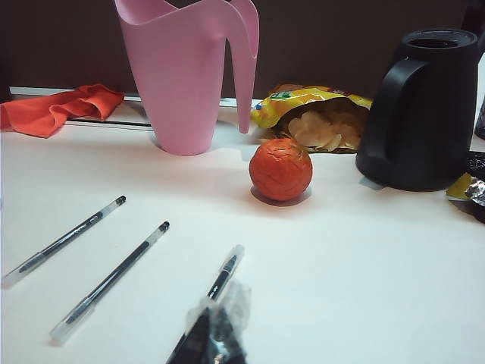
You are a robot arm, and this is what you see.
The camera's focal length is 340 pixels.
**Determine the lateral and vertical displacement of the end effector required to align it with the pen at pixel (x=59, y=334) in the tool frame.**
Left 13.4 centimetres, down 15.2 centimetres

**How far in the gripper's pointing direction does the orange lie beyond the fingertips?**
About 26.9 centimetres

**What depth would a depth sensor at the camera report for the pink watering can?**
About 41.6 centimetres

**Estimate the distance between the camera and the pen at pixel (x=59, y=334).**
About 26.0 centimetres

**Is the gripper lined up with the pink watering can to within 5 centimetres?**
Nope

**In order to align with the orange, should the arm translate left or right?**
Right

